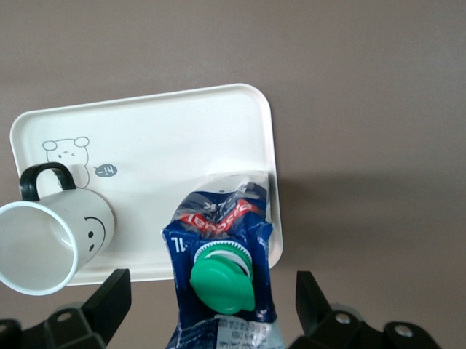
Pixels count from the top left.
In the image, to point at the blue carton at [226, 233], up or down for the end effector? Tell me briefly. The answer is up.
